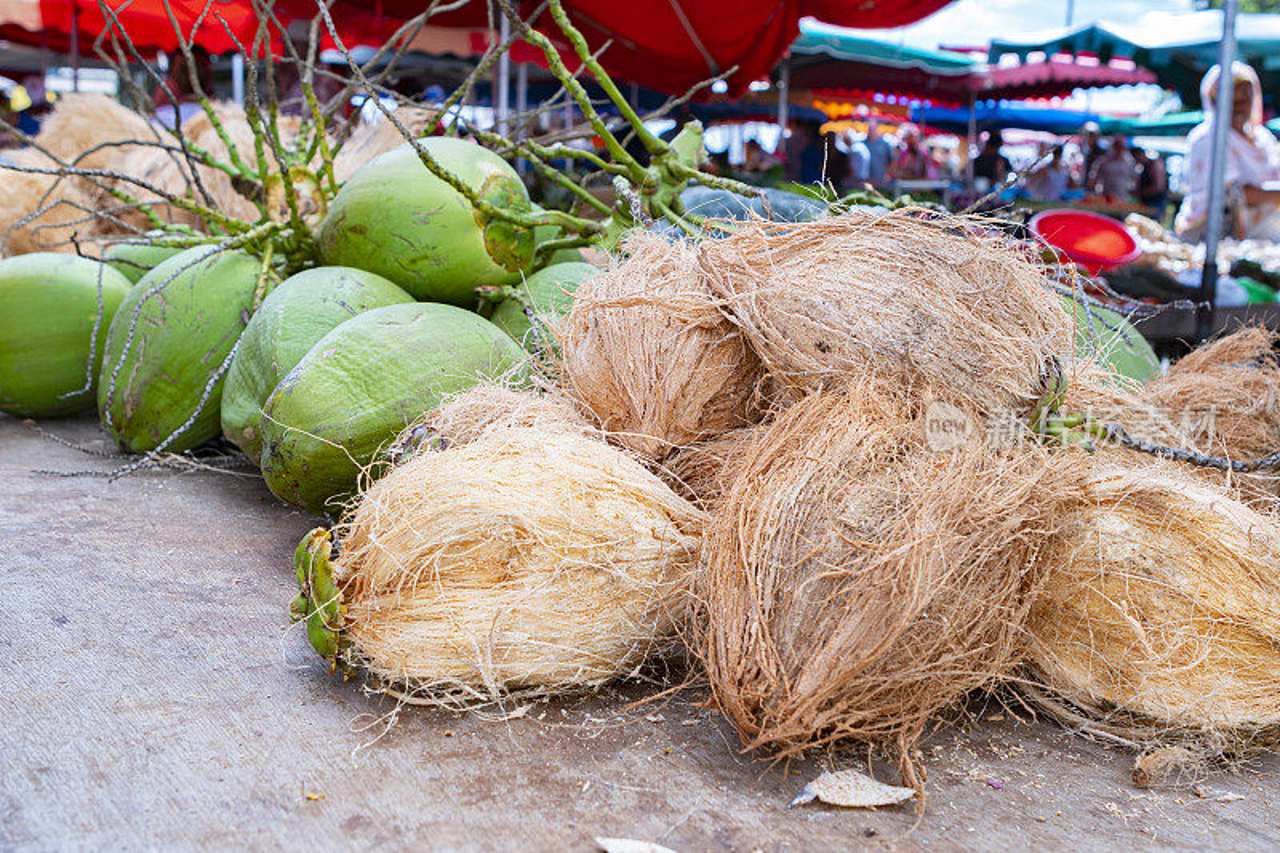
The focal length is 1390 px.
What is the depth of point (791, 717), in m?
0.817
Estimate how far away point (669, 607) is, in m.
0.916
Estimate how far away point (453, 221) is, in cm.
126.0
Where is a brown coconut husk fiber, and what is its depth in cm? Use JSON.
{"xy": [871, 572], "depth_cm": 83.7}
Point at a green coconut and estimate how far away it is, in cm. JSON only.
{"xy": [370, 392], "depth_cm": 109.3}
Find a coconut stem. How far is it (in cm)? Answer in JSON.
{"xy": [319, 596], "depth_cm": 89.7}
